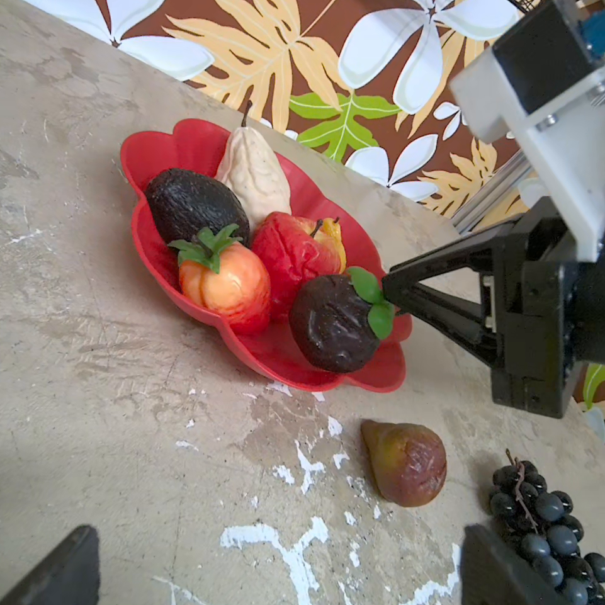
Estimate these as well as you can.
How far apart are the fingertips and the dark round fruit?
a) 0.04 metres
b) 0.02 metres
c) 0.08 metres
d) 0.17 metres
d) 0.17 metres
